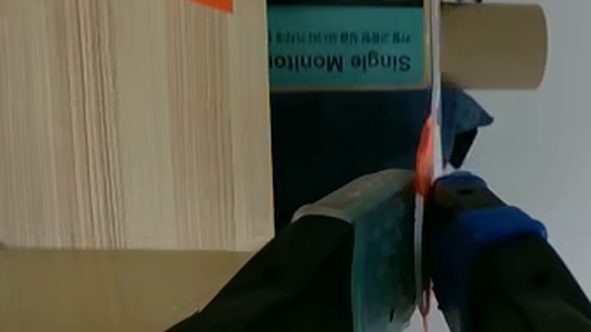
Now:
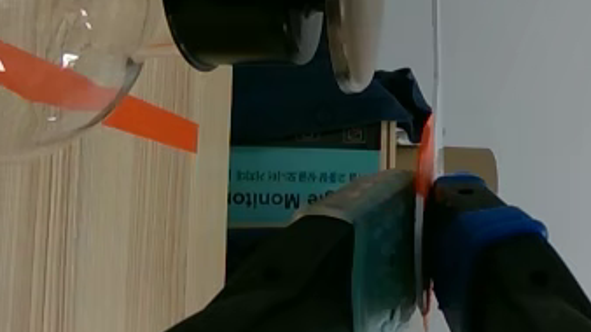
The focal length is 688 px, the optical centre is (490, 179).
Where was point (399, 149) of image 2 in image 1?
[443, 6]
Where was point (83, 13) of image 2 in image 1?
out of view
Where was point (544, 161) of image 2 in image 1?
out of view
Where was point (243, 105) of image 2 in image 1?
out of view
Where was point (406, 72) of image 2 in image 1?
out of view
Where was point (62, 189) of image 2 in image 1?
[93, 49]
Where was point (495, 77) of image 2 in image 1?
out of view
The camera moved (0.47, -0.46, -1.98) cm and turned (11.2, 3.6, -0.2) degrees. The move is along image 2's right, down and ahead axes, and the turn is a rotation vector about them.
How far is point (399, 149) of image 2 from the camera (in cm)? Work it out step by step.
In image 1: (443, 6)
Lens distortion: small
With the camera's turn undone = (443, 6) rotated by (-11.2, -3.6, 0.2) degrees = (402, 143)
Disparity in y = 143 - 149 = -6 px, too small to triangulate
Estimated depth ≈ 62.5 cm
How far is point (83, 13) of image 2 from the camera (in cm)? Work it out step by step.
In image 1: out of view, so can't triangulate
Estimated depth ≈ 14.4 cm
